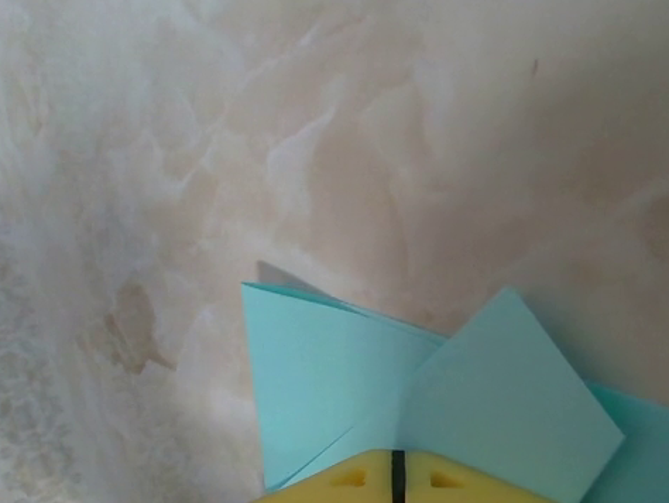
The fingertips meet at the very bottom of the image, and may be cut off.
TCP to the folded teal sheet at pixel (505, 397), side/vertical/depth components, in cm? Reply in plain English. In gripper coordinates, the offset from the fingertips to the folded teal sheet at pixel (505, 397) is 1.4cm right, 2.3cm up and 0.7cm back.
